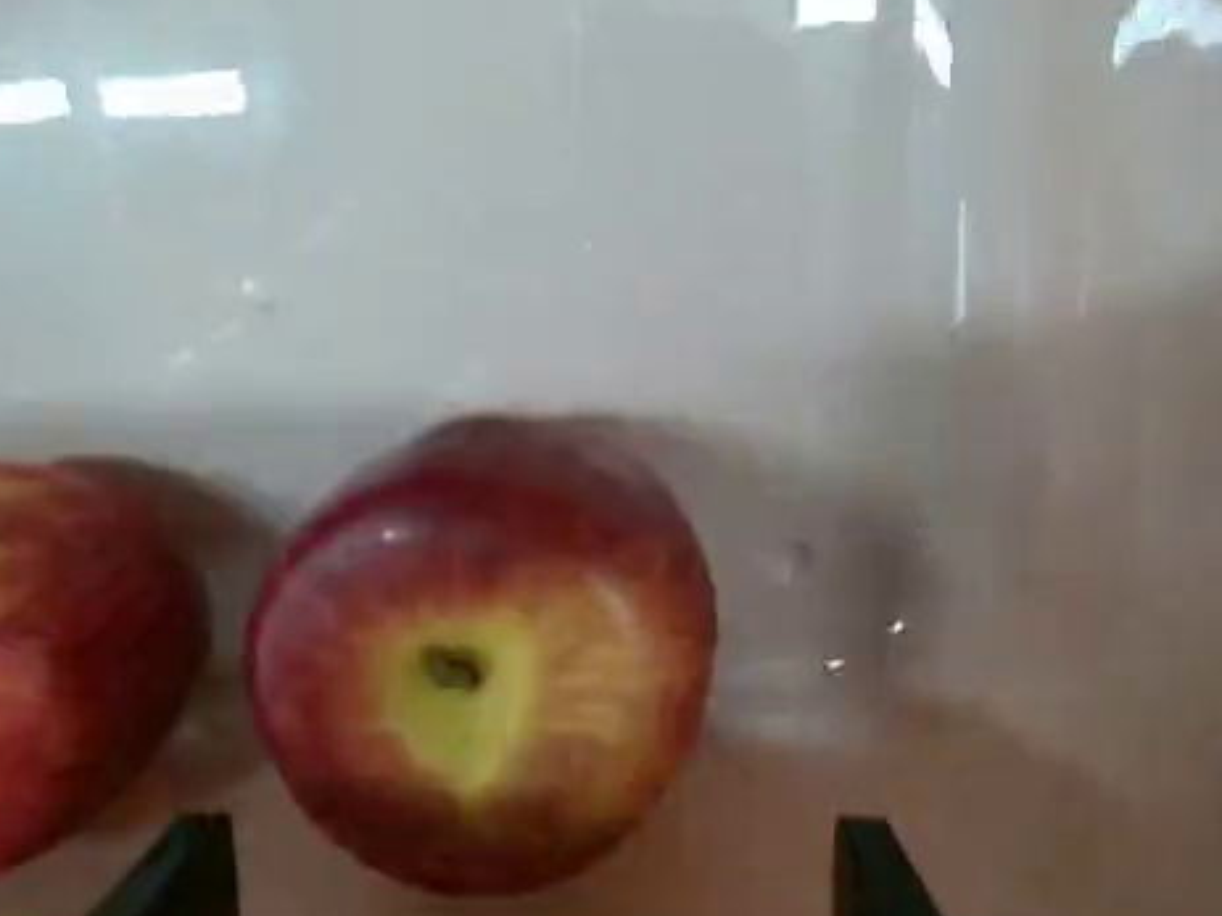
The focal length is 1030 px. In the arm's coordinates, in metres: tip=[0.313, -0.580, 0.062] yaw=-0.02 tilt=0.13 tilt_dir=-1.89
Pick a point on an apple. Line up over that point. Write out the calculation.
Apple: pixel (481, 632)
Where the gripper would land: (541, 832)
Offset right in the image ~ -0.007 m
Offset up in the image ~ 0.036 m
Image right, in the arm's axes = (cos(yaw), sin(yaw)) = (cos(-0.02), sin(-0.02)) = (1.000, -0.020)
Image up, in the arm's axes = (-sin(yaw), cos(yaw)) = (0.020, 1.000)
Move = offset right * image right + offset up * image up = -0.007 * (1.000, -0.020) + 0.036 * (0.020, 1.000) = (-0.006, 0.036) m
Goal = tip + move = (0.313, -0.580) + (-0.006, 0.036) = (0.307, -0.544) m
Distance to move = sqrt((-0.006)**2 + 0.036**2) = 0.036 m
Lined up already (within 0.02 m)? 0.036 >= 0.02, so no
